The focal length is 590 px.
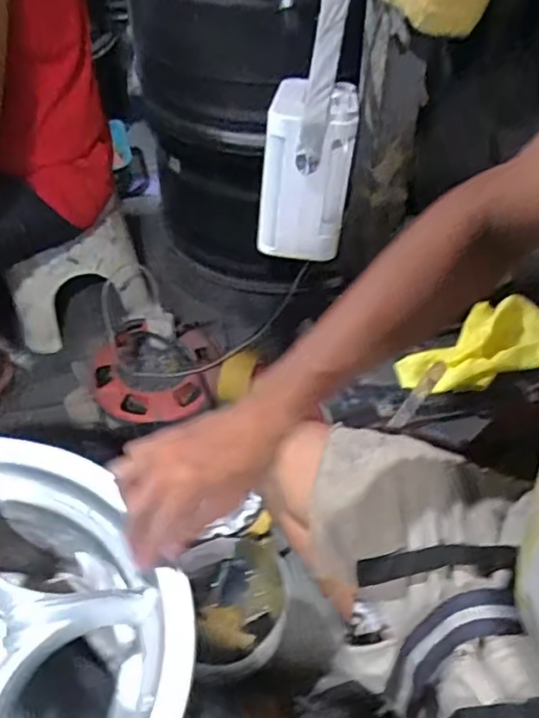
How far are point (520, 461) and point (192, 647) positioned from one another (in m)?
0.549

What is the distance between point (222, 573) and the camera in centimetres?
73.6

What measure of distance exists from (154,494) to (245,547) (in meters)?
0.332

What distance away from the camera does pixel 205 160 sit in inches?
40.56

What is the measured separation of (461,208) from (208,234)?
798 mm

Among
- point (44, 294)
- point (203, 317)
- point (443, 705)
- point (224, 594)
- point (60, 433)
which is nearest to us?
point (443, 705)

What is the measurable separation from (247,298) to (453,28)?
0.626 meters

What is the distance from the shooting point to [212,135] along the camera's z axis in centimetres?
98.1

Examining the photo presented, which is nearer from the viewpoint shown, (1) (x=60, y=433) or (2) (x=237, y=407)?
(2) (x=237, y=407)

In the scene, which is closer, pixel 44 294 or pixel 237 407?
pixel 237 407

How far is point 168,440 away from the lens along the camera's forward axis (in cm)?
48.8

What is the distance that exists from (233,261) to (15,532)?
0.748m

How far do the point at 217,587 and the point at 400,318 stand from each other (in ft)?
1.450

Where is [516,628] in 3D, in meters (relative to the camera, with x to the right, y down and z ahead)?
(0.176, 0.192, 0.407)

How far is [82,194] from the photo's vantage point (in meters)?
0.882

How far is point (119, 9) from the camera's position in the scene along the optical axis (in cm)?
159.5

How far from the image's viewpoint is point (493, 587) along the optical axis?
0.447 metres

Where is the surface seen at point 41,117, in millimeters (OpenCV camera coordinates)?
(-285, -296, 769)

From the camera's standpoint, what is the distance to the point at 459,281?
482 millimetres

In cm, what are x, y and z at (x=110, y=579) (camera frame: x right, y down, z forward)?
(-15.5, 21.6, 55.2)

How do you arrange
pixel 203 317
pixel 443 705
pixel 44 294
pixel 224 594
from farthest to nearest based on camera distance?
pixel 203 317, pixel 44 294, pixel 224 594, pixel 443 705

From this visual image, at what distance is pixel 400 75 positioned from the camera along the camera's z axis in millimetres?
696

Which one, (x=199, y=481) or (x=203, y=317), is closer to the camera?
(x=199, y=481)
